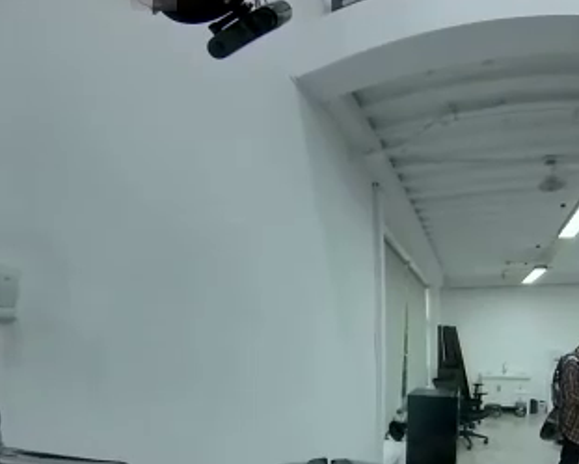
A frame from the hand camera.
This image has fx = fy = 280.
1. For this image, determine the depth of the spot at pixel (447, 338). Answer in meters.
4.381 meters
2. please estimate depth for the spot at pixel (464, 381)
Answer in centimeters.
377.9 centimeters
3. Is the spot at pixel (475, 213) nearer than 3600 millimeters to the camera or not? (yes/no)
Yes
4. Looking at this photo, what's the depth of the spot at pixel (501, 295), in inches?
168.6 inches
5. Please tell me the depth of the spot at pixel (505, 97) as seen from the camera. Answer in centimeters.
146.8 centimeters
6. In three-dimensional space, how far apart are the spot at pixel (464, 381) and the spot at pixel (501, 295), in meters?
1.807 meters
